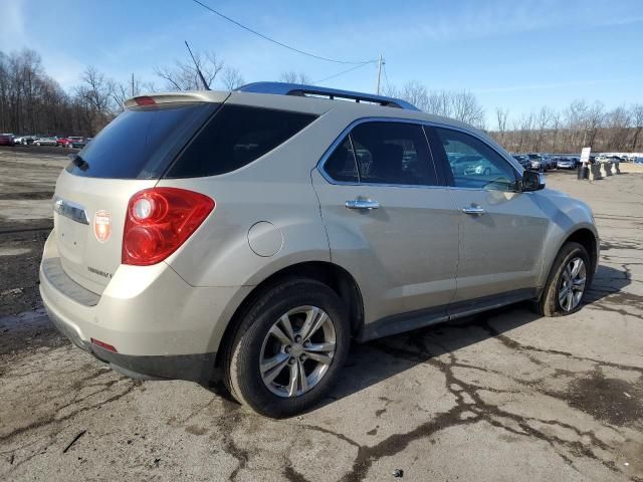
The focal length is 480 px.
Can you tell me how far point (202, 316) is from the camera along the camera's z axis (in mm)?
2396

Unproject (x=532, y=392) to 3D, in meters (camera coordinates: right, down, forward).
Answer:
(1.44, 1.03, 3.27)

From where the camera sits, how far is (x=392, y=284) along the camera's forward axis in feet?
10.5

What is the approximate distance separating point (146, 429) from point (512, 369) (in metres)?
2.61

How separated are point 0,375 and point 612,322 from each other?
5232mm

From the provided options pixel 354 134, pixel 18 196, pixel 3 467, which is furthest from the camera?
pixel 18 196

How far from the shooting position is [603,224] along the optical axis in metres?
12.3

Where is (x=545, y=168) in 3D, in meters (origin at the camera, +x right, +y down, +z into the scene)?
(24.37, -7.94, 52.31)

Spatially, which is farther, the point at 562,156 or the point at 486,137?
the point at 562,156

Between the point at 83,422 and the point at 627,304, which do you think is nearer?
the point at 83,422

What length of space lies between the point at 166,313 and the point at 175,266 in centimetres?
23

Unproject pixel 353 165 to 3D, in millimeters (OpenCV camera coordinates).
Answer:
(200, -479, 3031)

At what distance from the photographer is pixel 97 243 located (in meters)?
2.50

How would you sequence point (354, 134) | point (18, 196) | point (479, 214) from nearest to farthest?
point (354, 134)
point (479, 214)
point (18, 196)

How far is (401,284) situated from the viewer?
3.25 m

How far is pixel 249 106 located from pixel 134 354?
146 centimetres

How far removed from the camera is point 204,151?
2.49 meters

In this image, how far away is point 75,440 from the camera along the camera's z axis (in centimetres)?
257

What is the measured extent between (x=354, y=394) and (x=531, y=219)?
226 cm

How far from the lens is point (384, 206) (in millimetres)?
3070

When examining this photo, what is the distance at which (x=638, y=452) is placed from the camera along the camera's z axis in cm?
262

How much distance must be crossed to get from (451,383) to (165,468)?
6.43ft

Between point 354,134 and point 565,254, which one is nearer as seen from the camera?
point 354,134
